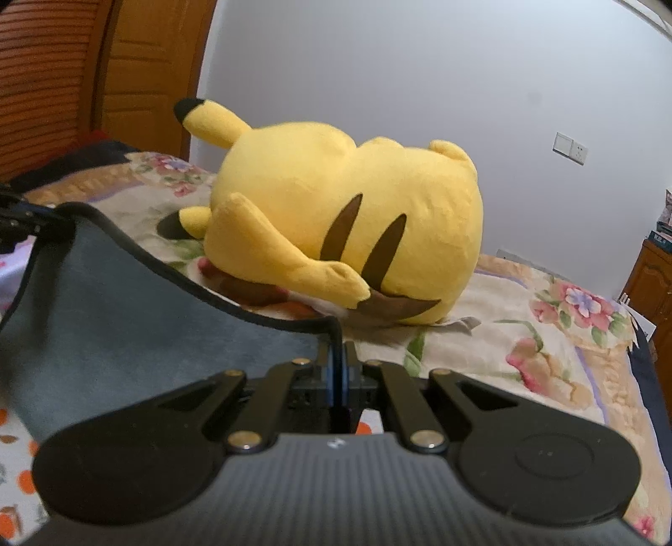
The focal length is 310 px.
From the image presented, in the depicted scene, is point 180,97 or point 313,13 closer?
point 313,13

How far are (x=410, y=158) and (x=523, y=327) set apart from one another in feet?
1.101

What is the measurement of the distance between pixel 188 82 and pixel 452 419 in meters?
1.931

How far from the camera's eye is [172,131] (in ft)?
4.760

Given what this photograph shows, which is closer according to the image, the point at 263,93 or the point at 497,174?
the point at 497,174

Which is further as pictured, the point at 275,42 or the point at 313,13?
the point at 275,42

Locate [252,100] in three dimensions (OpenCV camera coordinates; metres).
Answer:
(-0.455, -0.929, 1.429)

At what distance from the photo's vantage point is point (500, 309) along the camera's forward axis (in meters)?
0.482

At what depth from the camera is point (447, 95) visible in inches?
44.39

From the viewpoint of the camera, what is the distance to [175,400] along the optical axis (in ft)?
0.226

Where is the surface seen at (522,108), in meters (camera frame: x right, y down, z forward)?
(0.794, -0.716, 1.024)

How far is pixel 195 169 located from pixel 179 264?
0.500m

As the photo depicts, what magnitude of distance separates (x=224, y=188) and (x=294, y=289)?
0.542ft

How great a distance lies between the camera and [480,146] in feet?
3.831

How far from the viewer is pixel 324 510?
0.125ft

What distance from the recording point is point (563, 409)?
0.976ft

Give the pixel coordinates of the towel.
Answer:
(125, 314)

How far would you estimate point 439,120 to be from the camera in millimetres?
1187
